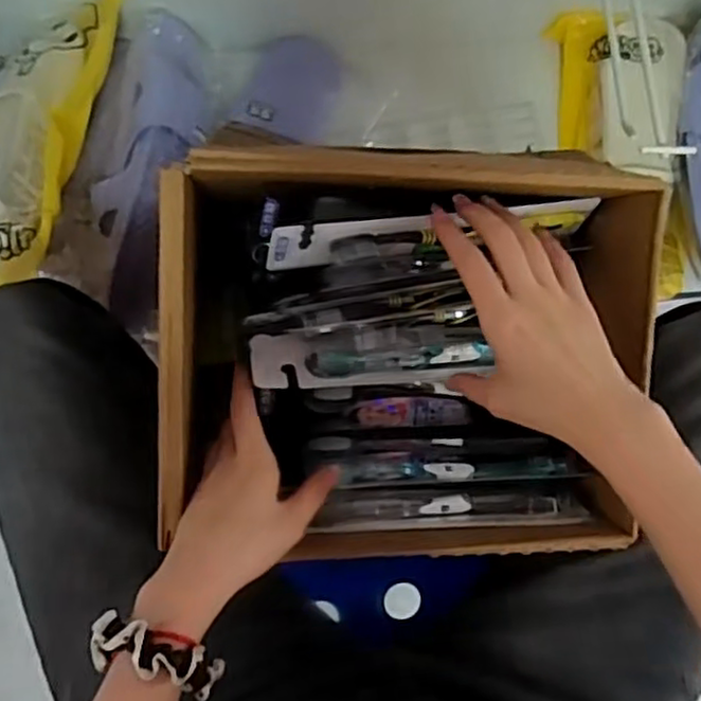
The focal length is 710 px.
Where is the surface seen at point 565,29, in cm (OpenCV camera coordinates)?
(27.0, -40.3, 88.4)

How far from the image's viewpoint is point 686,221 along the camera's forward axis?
0.864 meters

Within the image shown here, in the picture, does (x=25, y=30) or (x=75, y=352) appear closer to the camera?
(x=75, y=352)

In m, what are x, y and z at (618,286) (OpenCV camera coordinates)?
(0.183, -0.044, 0.481)

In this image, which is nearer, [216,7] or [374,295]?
[374,295]

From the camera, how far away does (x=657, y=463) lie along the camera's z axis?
35.3cm

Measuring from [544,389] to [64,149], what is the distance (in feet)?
1.773

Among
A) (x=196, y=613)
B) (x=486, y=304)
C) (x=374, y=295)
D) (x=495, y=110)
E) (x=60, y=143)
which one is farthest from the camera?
(x=495, y=110)

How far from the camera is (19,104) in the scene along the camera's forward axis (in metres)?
0.700

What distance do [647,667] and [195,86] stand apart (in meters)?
0.721

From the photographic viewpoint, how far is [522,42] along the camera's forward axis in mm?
852

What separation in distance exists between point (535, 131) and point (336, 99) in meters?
0.255

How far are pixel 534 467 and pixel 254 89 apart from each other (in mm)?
581

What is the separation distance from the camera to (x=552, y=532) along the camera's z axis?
0.467 m

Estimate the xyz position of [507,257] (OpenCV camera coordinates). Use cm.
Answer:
(9.1, -5.4, 40.8)

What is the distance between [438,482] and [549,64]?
2.110ft

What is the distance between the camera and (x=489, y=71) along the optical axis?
845mm

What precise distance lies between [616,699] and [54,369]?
0.421 meters

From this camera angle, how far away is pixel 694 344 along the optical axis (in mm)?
576

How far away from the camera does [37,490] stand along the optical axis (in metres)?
0.452

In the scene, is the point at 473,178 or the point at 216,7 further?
the point at 216,7

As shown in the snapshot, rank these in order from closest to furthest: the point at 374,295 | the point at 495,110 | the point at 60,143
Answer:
the point at 374,295
the point at 60,143
the point at 495,110

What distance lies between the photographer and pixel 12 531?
465 mm
